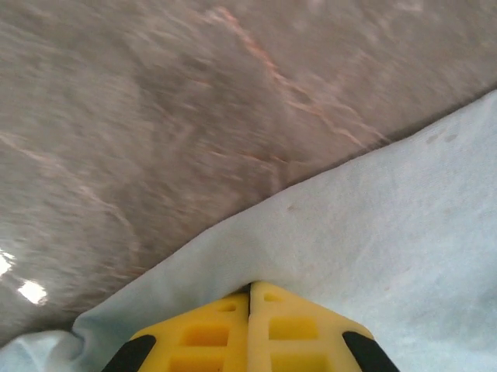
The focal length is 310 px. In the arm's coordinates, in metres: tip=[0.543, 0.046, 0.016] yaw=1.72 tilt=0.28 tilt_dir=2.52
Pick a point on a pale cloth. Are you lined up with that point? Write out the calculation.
Pale cloth: pixel (388, 232)
Where the gripper would land: (248, 299)
Gap right in the picture ≈ 0.042 m
Gap up in the picture ≈ 0.019 m
Picture right, in the arm's axes = (cos(yaw), sin(yaw)) = (cos(1.72), sin(1.72)) = (-0.149, 0.989)
Picture up, in the arm's axes = (-sin(yaw), cos(yaw)) = (-0.989, -0.149)
Move = gap right * picture right + gap up * picture up = 0.042 * (-0.149, 0.989) + 0.019 * (-0.989, -0.149) = (-0.025, 0.039) m
New position = tip + move = (0.543, 0.046) + (-0.025, 0.039) = (0.518, 0.085) m
Length of the move = sqrt((-0.025)^2 + 0.039^2) = 0.046 m
Lined up (within 0.02 m)? 0.046 >= 0.02, so no
